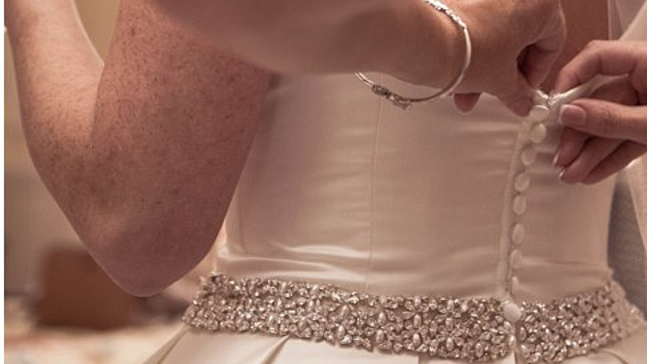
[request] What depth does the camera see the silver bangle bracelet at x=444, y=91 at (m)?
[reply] 0.906 m
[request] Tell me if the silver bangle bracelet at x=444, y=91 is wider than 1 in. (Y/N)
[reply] Y
